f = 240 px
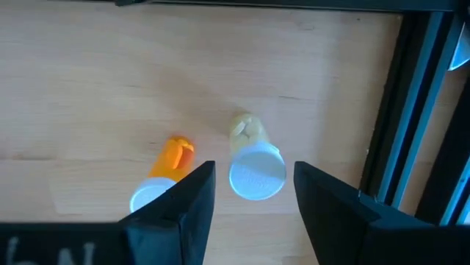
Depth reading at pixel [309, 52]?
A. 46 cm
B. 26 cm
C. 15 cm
C
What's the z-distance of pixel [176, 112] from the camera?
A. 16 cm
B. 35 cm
A
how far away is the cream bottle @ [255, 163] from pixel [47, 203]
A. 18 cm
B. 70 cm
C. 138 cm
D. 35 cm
A
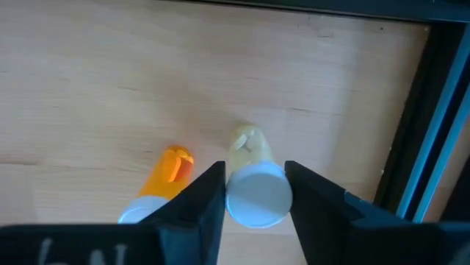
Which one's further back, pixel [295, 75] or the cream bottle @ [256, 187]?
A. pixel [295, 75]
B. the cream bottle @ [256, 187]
A
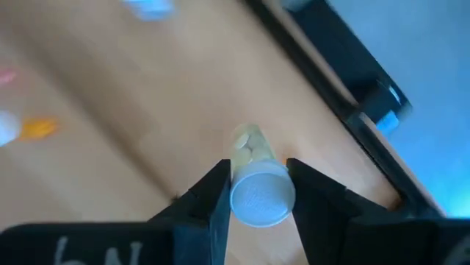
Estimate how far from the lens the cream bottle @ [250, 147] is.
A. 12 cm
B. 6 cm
A
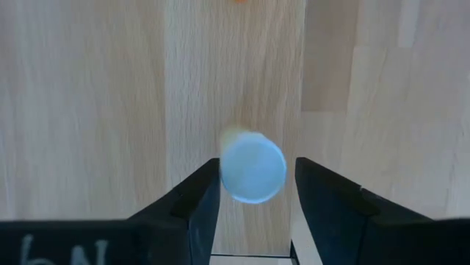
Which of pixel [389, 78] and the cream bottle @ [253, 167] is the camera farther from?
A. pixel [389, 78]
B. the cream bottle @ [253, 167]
A
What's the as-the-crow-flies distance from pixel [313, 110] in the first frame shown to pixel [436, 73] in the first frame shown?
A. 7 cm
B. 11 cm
A
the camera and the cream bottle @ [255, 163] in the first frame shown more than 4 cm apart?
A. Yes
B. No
A
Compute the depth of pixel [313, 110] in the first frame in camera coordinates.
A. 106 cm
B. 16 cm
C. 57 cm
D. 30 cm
B
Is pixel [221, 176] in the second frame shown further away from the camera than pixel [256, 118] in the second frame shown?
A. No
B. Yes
A
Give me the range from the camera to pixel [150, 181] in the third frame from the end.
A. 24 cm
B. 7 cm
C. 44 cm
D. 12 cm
D
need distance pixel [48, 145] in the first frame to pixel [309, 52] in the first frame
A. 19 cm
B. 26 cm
A
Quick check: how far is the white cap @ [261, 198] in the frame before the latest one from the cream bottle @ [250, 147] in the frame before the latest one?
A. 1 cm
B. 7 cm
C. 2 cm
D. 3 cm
D
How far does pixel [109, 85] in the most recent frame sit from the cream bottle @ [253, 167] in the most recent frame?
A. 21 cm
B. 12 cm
B
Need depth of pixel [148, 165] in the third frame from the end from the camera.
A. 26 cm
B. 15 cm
B
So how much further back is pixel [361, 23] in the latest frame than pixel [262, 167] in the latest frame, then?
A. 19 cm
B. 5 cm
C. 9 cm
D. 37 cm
C
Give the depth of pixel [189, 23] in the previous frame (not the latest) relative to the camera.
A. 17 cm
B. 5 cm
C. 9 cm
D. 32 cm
D
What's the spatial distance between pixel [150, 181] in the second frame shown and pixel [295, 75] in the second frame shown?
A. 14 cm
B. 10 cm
B
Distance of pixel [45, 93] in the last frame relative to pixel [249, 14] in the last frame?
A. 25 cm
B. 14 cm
B
